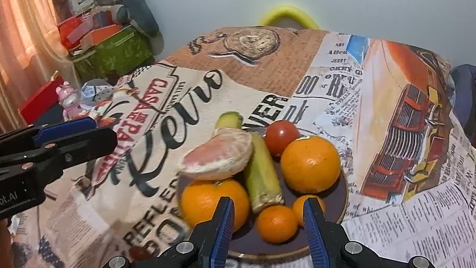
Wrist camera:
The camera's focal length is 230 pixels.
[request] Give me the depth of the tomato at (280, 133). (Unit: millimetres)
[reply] About 279 millimetres
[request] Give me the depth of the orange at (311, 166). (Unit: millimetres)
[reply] About 230 millimetres
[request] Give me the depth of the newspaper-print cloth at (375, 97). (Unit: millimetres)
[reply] About 345 millimetres
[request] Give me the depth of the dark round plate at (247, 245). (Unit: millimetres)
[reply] About 201 millimetres
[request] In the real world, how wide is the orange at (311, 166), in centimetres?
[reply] About 6.3 centimetres
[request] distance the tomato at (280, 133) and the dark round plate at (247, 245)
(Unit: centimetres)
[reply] About 13.9 centimetres
